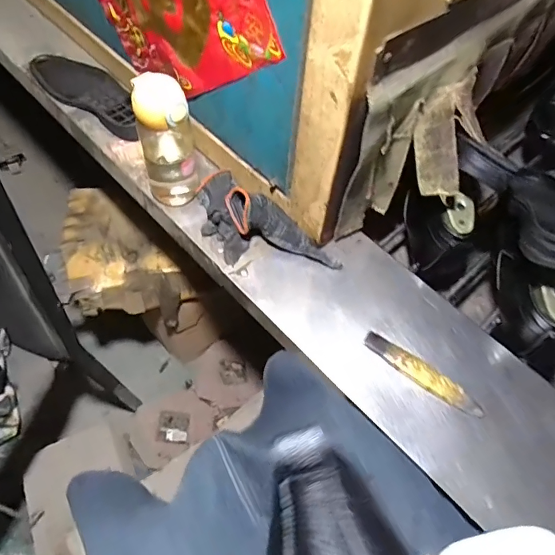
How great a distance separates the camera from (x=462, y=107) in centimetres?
55.2

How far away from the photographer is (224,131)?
0.662 metres

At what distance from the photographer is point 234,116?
24.53 inches

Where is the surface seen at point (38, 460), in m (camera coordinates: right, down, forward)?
(-0.518, 0.398, 0.963)

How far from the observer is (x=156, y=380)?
1.280 meters

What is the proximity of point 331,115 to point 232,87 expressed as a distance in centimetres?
18.7

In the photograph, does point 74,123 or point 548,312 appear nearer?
point 548,312

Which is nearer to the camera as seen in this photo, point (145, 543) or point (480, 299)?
point (145, 543)

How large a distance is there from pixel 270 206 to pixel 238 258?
90 millimetres

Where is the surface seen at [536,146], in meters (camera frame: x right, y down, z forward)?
(0.544, -0.276, 0.932)

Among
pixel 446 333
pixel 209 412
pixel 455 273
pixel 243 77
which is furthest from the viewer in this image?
pixel 209 412

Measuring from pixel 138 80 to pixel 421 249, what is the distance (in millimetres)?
476

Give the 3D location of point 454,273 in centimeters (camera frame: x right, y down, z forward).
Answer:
(30.9, -0.6, 77.4)

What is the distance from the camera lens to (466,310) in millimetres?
802

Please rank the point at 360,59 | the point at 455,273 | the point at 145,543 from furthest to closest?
the point at 455,273
the point at 360,59
the point at 145,543

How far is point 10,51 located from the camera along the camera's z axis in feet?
2.877

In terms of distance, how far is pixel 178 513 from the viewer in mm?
366

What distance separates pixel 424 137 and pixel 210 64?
11.58 inches

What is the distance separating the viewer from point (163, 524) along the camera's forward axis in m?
0.357

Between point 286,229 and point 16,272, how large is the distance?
1.301 ft

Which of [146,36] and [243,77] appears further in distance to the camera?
[146,36]

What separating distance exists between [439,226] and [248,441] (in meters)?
0.403

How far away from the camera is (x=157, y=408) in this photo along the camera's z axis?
115.8 centimetres
